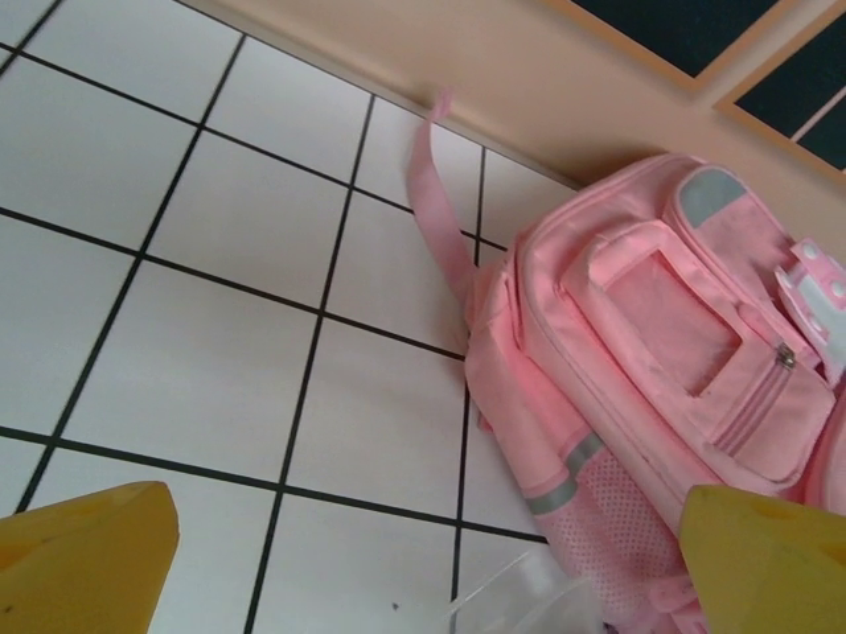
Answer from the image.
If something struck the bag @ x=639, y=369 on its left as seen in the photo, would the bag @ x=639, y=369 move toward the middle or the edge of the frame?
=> the edge
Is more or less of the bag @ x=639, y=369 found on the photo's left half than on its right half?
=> less
